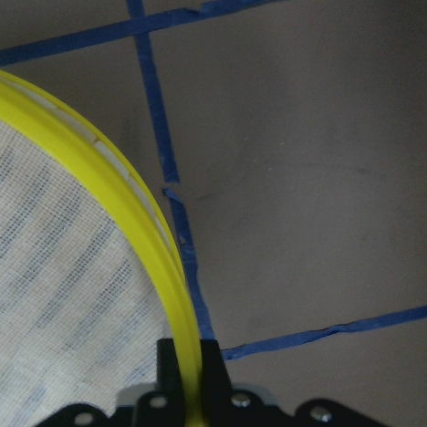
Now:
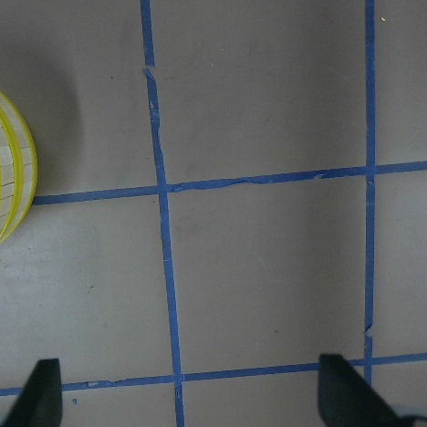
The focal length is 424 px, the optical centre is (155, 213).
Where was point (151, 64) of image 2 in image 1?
[175, 179]
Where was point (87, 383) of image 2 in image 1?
out of view
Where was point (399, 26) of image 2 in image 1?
out of view
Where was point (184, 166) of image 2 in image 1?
[242, 320]
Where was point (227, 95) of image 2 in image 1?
[297, 210]
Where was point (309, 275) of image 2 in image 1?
out of view
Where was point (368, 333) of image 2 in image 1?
out of view
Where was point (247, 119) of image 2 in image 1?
[331, 241]
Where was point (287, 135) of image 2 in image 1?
[395, 257]
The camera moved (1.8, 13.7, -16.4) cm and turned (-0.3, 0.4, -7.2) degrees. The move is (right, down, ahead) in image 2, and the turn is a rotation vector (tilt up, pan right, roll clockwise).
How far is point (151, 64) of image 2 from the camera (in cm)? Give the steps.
In image 1: (175, 179)
Lens distortion: small
Without the rotation = (175, 179) rotated by (0.3, -0.4, 7.2) degrees = (176, 179)
Shift in y = 179 - 64 = 115 px
Pixels from centre = 179 - 213 = -34 px
Depth = (focal length * move down - pixels from centre * move ahead) / shift = (424 * 13.7 - (-34) * (-16.4)) / 115 = (5808.8 - 557.6) / 115 = 5251.2 / 115 = 45.7 cm
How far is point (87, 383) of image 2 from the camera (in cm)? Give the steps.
In image 1: out of view, so can't triangulate
Estimated depth ~ 52.9 cm
